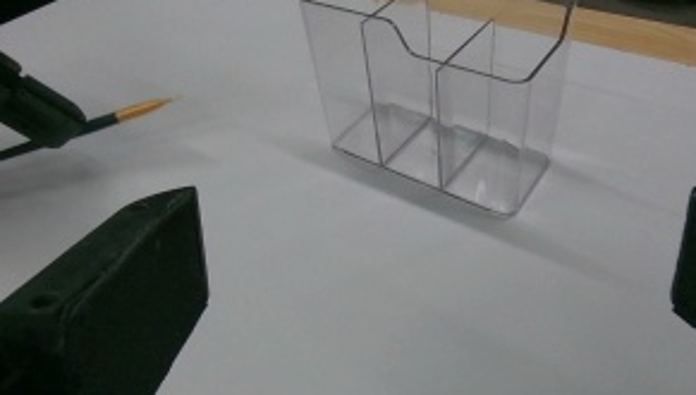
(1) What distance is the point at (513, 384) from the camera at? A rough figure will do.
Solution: 21cm.
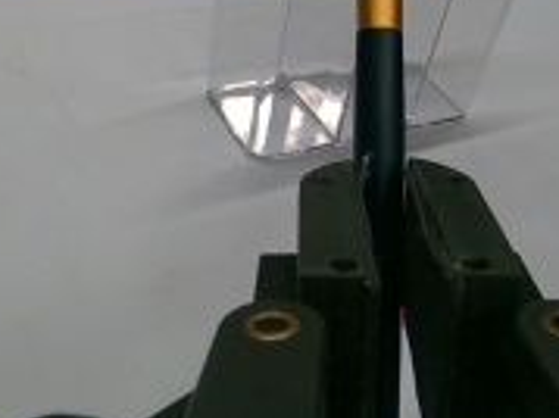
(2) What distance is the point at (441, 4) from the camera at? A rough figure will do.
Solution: 28cm.
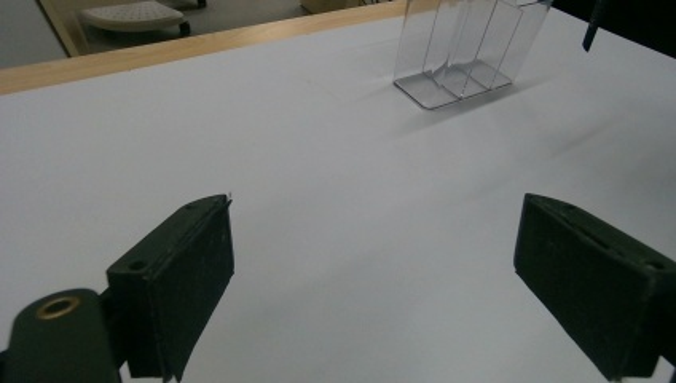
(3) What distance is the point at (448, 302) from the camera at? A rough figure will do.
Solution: 20cm.
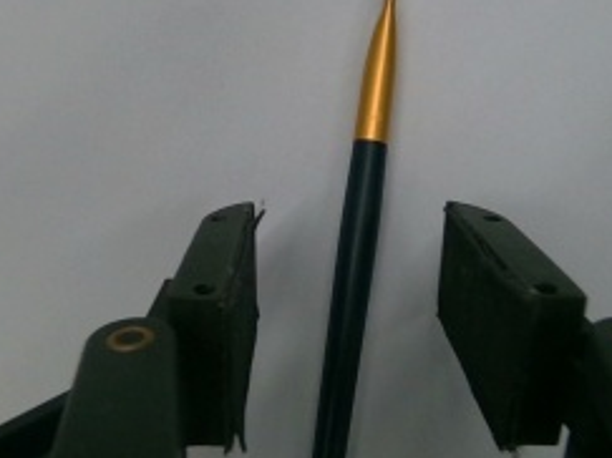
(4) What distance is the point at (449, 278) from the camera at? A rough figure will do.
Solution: 9cm.
